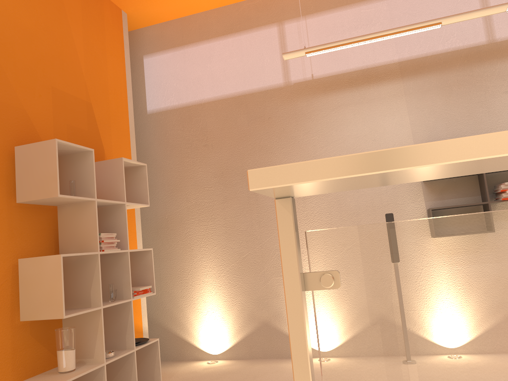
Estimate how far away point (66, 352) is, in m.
2.987
